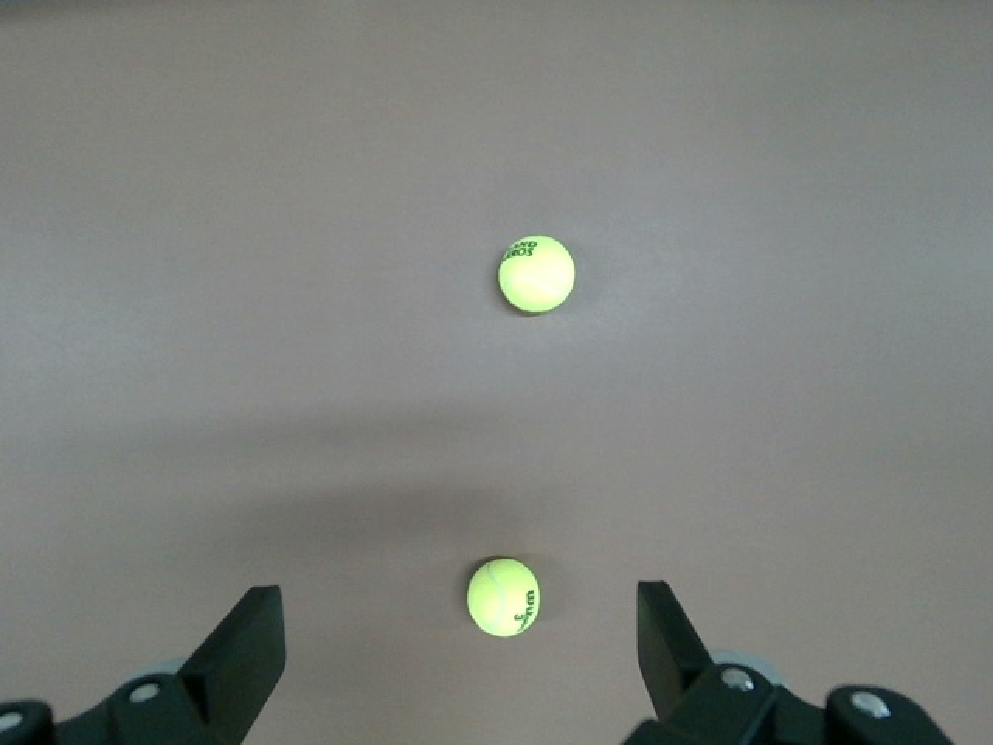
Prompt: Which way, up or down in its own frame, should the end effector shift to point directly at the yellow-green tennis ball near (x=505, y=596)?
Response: Down

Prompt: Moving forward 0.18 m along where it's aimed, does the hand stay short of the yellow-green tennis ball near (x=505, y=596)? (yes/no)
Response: Yes

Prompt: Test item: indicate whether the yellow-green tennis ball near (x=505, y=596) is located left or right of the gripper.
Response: Right

